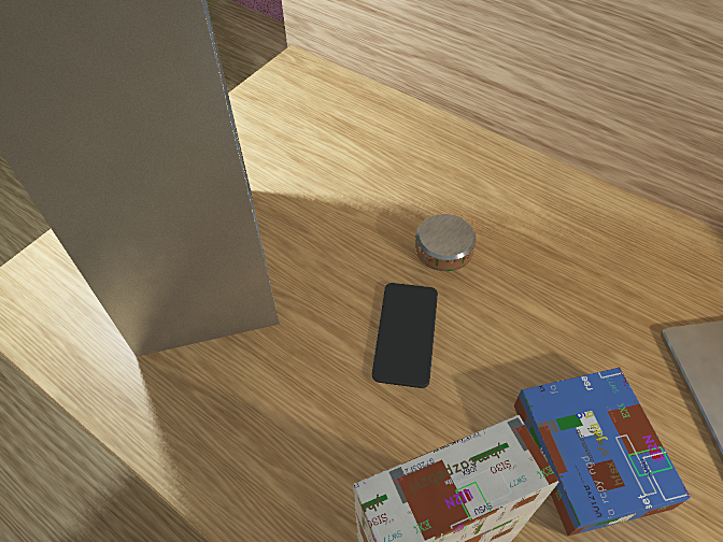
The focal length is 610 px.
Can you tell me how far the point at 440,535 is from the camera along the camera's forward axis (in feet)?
1.506

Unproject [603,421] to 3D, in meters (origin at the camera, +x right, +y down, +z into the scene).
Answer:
(0.271, 0.169, 0.695)

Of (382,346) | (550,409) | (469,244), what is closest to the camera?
(550,409)

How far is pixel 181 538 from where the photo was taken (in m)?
1.262

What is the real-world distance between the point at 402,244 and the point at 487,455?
0.457 m

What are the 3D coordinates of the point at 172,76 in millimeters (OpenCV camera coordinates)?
(-154, -159, 495)

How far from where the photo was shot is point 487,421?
746 millimetres

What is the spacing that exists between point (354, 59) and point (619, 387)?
738mm

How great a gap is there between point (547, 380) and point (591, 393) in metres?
0.070

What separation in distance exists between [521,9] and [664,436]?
59.3 centimetres

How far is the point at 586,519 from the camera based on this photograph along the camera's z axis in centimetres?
63.3

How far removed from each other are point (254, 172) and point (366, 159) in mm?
186

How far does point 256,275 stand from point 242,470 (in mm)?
229

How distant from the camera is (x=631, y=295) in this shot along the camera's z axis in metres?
0.850

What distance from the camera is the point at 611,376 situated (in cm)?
72.7

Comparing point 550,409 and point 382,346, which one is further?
point 382,346

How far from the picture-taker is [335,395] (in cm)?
76.8

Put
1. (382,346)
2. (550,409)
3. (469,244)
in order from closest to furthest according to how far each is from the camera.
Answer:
(550,409) → (382,346) → (469,244)

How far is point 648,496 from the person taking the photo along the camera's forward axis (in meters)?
0.646

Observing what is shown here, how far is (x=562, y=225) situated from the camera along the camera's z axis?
3.034 feet

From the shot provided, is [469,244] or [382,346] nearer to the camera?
[382,346]

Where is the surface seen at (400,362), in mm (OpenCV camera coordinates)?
(50, 118, 784)
